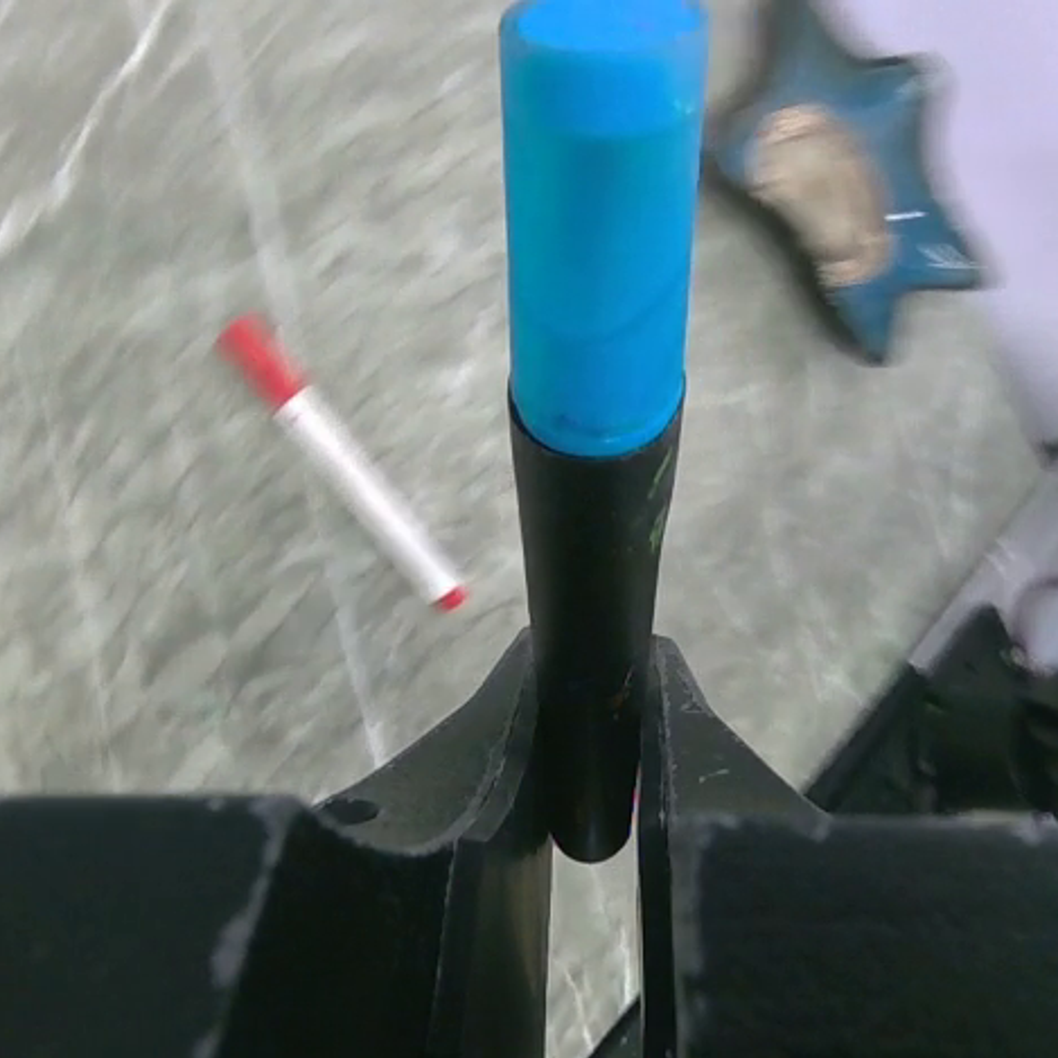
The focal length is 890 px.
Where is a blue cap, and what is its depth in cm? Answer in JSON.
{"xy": [603, 77], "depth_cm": 6.8}
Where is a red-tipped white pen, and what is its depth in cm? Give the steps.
Position in the image: (247, 339)
Edge pixels: (232, 326), (460, 603)
Size in the image = √((460 - 232)² + (603 - 326)²) = 359 px
Real size ≈ 12.2 cm
Depth = focal length · real size / size in the image = 890 · 12.2 / 359 = 30.2 cm
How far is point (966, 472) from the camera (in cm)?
55.6
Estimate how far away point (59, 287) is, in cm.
27.1
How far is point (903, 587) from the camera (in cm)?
49.8
